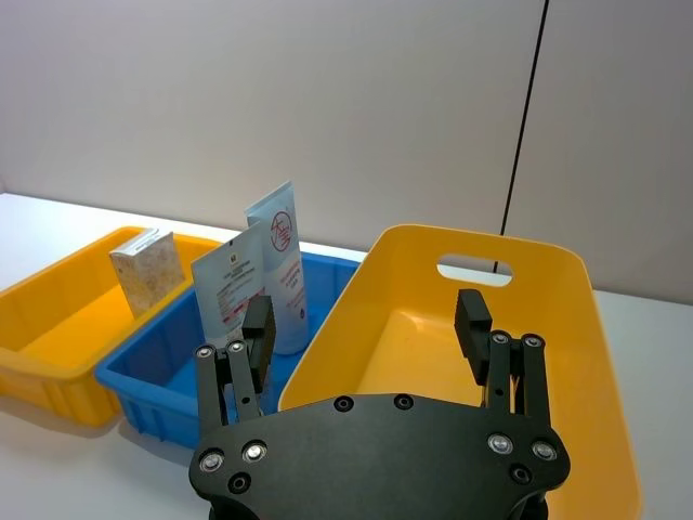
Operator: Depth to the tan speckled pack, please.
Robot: ~44.9 centimeters
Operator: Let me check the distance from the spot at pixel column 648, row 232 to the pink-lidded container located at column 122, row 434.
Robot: The camera can't see the pink-lidded container from here.
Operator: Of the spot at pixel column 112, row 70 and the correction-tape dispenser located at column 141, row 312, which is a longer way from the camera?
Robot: There isn't a correction-tape dispenser in this view.
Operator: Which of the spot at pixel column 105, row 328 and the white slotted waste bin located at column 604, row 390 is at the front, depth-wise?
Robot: I can't tell, because I don't see any white slotted waste bin.
